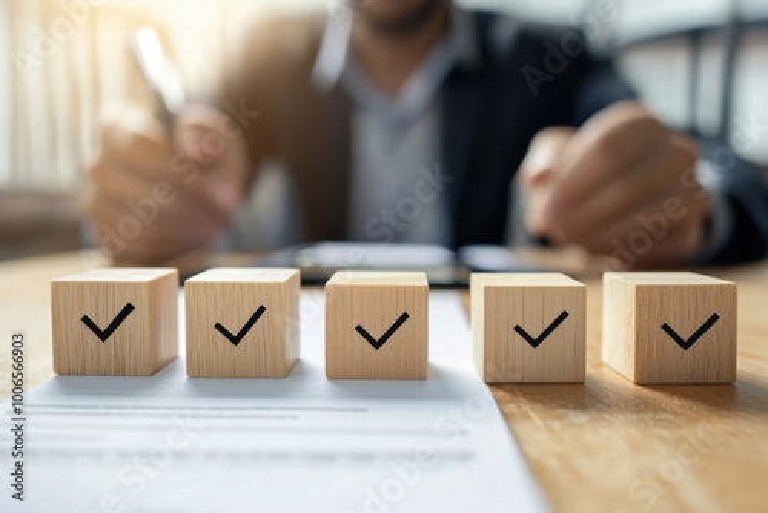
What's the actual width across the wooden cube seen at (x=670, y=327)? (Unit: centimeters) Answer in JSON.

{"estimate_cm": 3.3}

